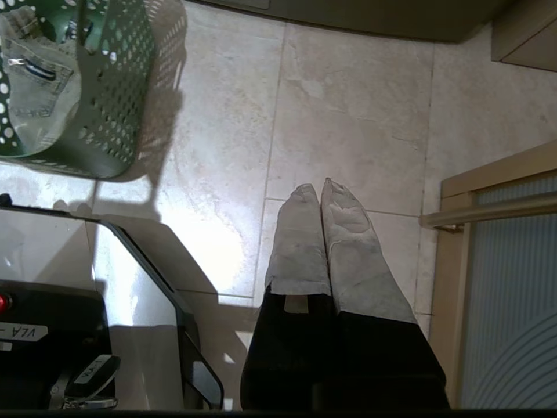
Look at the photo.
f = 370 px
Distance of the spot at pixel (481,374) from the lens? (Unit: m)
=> Depth: 0.609 m.
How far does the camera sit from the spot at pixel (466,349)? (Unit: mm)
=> Approximately 664 mm.
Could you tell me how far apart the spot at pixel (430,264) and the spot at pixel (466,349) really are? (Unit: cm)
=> roughly 19.0 cm
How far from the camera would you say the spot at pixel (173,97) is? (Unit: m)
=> The camera is 0.785 m from the spot at pixel (173,97).
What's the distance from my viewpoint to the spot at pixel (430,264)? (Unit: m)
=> Somewhere near 0.797 m.
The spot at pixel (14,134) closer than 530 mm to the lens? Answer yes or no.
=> no
